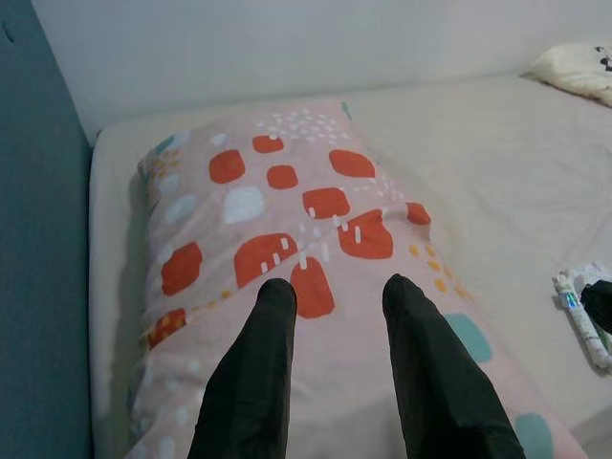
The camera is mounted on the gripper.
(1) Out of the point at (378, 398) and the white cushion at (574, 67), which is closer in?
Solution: point at (378, 398)
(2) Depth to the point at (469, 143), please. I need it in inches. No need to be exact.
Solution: 32
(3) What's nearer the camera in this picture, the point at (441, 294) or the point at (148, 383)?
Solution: point at (148, 383)
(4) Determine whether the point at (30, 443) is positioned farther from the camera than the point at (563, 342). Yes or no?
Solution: no
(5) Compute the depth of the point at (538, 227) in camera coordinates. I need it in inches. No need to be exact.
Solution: 25
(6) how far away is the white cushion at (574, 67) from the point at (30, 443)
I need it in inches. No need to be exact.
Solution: 53
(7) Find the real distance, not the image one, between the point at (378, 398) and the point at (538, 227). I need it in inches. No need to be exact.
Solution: 19
